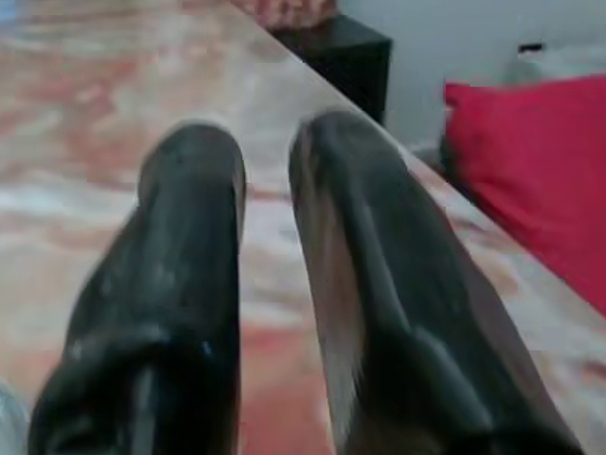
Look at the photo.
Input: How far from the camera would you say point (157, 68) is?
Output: Approx. 44.7 centimeters.
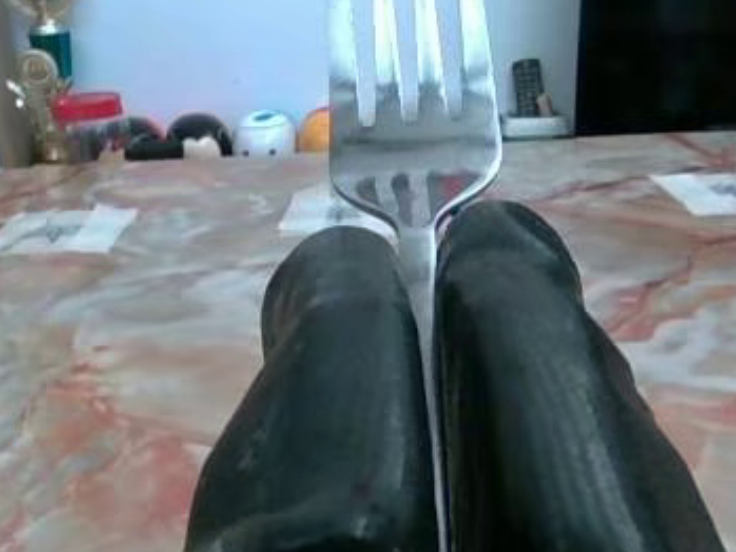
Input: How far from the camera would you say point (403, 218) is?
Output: Approx. 10.9 centimeters.
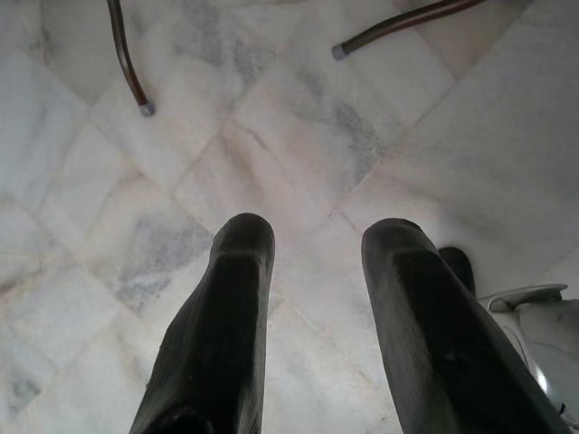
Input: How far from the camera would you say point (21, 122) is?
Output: Approx. 77.6 centimeters.
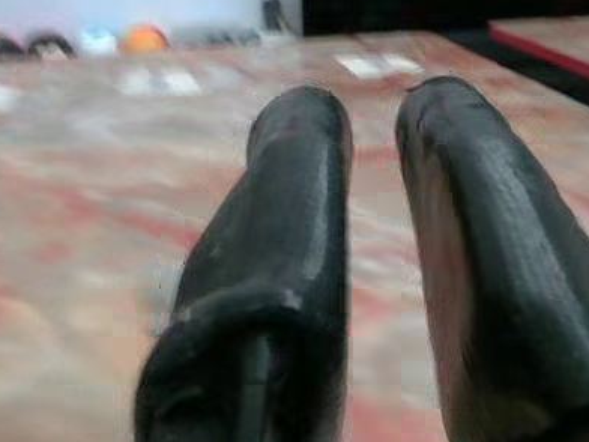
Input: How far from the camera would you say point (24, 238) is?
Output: Approx. 39.5 centimeters.
